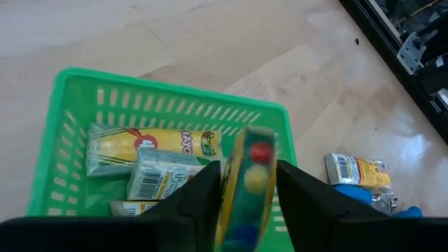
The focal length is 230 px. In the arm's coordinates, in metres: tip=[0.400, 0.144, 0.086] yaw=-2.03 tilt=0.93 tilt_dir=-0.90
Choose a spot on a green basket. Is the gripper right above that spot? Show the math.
Green basket: pixel (99, 97)
Where the gripper would land: (183, 196)
Offset right in the image: about -0.071 m
Offset up in the image: about 0.044 m
Image right, in the arm's axes = (cos(yaw), sin(yaw)) = (cos(-2.03), sin(-2.03)) = (-0.443, -0.896)
Image up, in the arm's axes = (-sin(yaw), cos(yaw)) = (0.896, -0.443)
Move = offset right * image right + offset up * image up = -0.071 * (-0.443, -0.896) + 0.044 * (0.896, -0.443) = (0.071, 0.044) m
Target = tip + move = (0.400, 0.144) + (0.071, 0.044) = (0.471, 0.188) m
Distance to move = sqrt(0.071^2 + 0.044^2) = 0.084 m
Lined up (within 0.02 m)? 0.084 >= 0.02, so no
